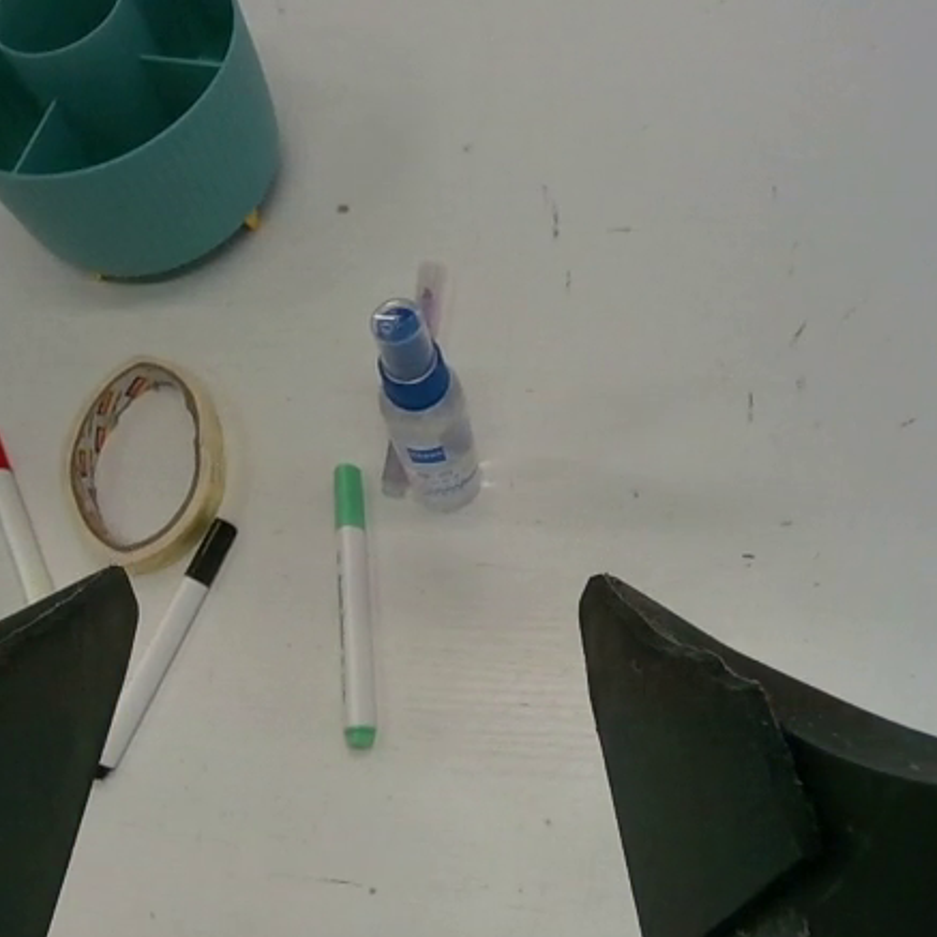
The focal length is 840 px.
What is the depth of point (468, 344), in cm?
40.4
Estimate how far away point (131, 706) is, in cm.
36.3
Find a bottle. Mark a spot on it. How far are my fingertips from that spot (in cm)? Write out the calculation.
Where the fingertips would meet: at (355, 594), depth ≈ 14.9 cm
Bottle: at (421, 391), depth ≈ 28.6 cm
Forward = object depth − fingertip depth = 28.6 − 14.9 = 13.7 cm
Right of the fingertips ≈ 1.7 cm
Down from the fingertips ≈ -5.4 cm
Straight-line distance = √(forward² + right² + down²) = √(13.7² + 1.7² + (-5.4)²) = 14.8 cm
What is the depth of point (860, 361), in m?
0.366
